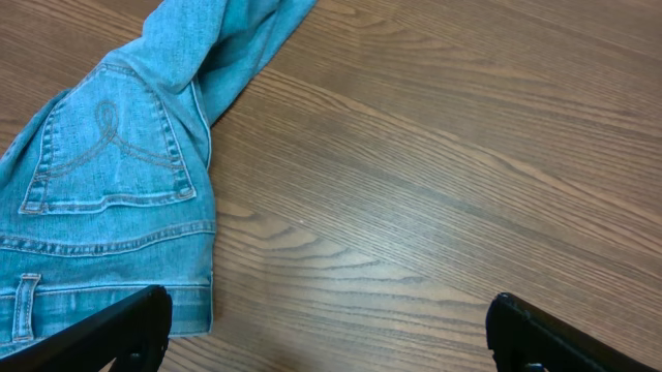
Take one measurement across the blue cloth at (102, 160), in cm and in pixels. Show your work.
True span ≈ 17.4 cm
Edge pixels: (19, 134), (212, 195)
Span in the image = √((212 - 19)² + (195 - 134)²) = 202 px
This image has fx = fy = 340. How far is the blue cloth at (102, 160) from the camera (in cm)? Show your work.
Depth = focal length · true span / span in the image = 340 · 17.4 / 202 = 29.3 cm
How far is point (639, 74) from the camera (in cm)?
42.8
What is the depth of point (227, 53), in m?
0.357
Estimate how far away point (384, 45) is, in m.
0.407
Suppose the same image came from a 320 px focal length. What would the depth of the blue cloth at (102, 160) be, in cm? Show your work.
Depth = focal length · true span / span in the image = 320 · 17.4 / 202 = 27.6 cm
